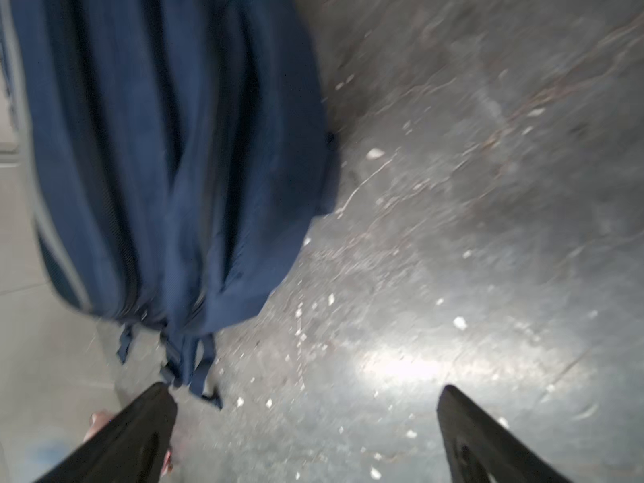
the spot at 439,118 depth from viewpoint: 5.8 inches
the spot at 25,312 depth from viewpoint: 21.5 inches
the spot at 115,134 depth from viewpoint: 6.0 inches
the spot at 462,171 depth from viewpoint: 5.8 inches
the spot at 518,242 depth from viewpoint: 5.5 inches
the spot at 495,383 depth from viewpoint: 6.2 inches
